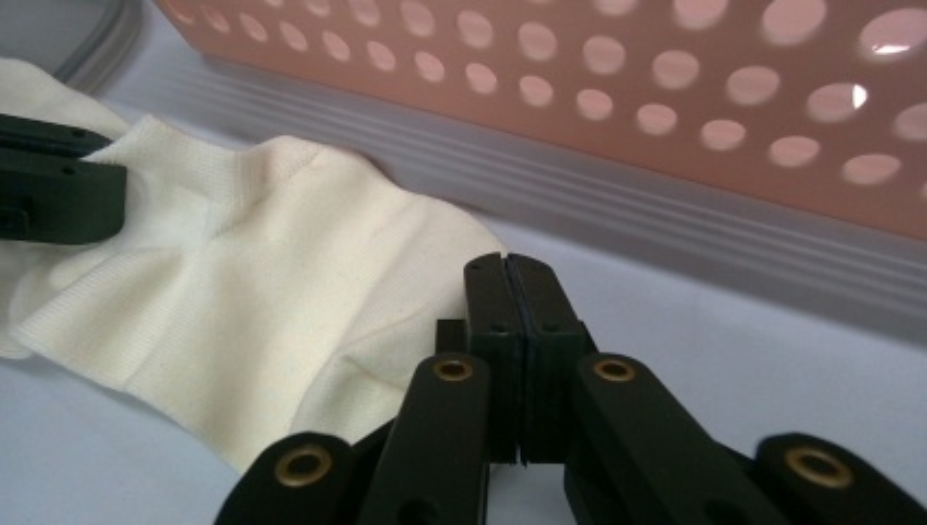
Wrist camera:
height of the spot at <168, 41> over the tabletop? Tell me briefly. It's 0 millimeters up.
